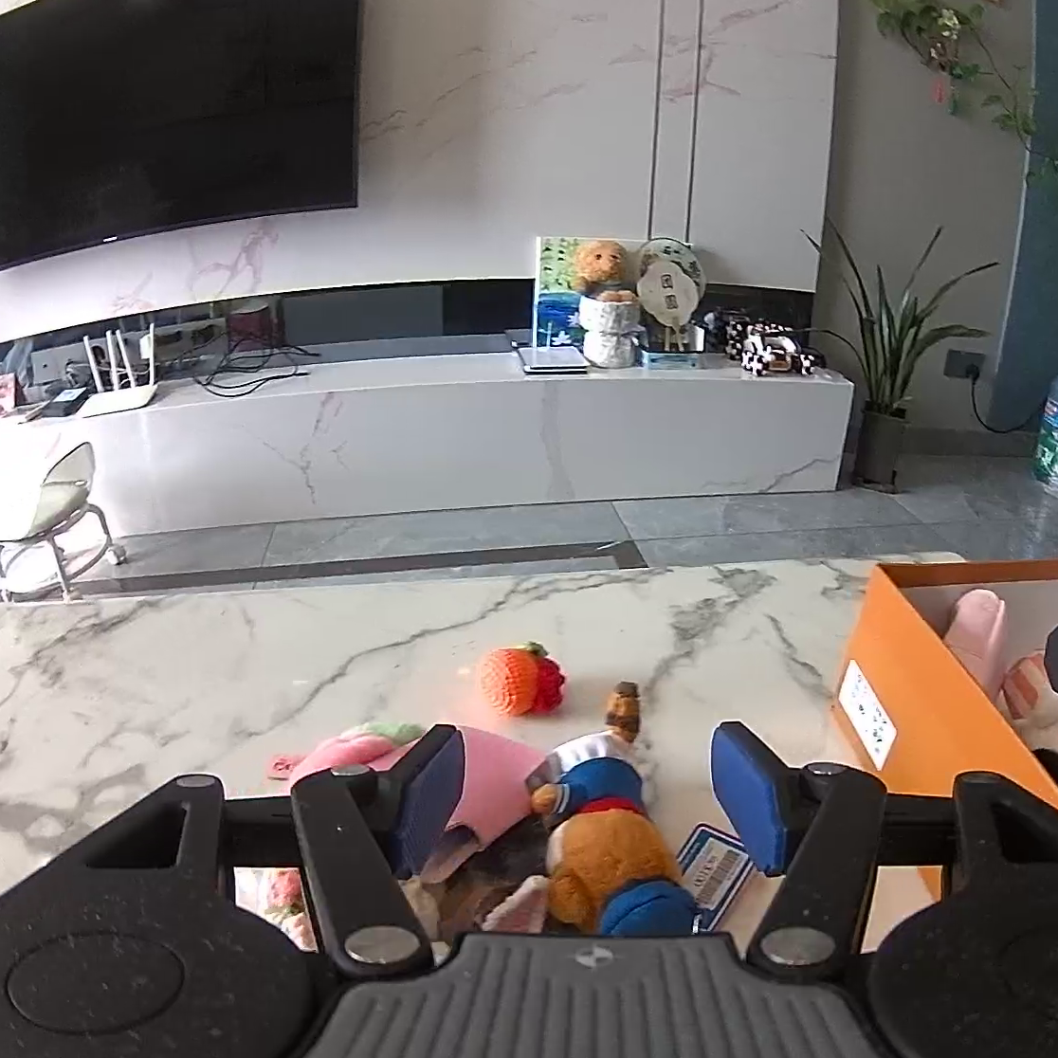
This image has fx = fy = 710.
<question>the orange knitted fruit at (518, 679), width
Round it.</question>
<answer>Around 5 centimeters across.</answer>
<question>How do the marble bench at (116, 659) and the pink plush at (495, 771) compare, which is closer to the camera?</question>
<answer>The pink plush is in front.</answer>
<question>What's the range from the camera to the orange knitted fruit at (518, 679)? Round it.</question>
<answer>44 centimeters.</answer>
